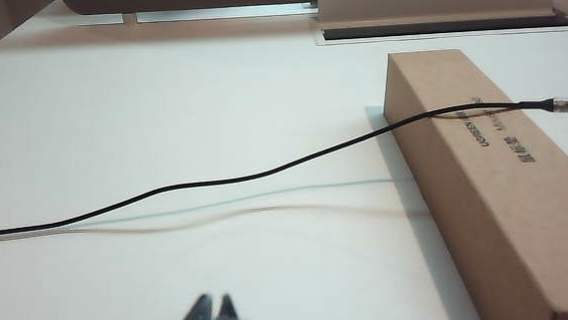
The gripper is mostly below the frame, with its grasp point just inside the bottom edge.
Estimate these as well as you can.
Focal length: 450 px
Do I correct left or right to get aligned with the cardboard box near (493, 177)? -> Right
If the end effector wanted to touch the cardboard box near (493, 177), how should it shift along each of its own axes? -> Right 5.5 in, down 2.8 in and forward 6.0 in
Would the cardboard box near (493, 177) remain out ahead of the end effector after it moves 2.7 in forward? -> Yep
